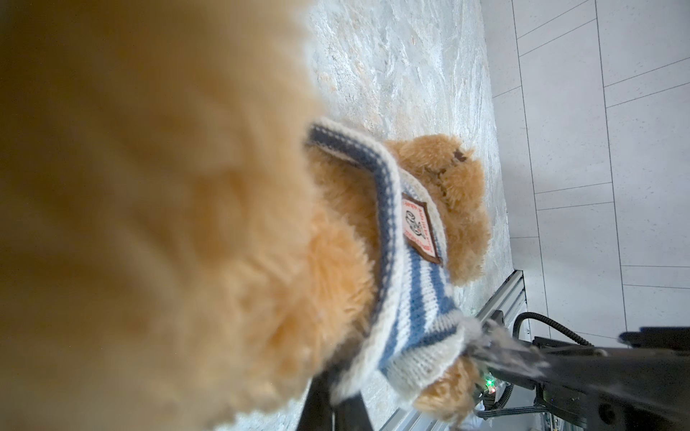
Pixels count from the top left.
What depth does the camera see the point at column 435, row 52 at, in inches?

About 14.7 in

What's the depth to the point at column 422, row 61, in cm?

About 34.6 cm

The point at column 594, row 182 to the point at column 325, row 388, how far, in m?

About 0.711 m

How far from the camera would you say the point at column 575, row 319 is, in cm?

About 56.5 cm

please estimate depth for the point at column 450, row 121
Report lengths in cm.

About 39.5 cm

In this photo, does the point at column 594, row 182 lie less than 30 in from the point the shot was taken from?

Yes

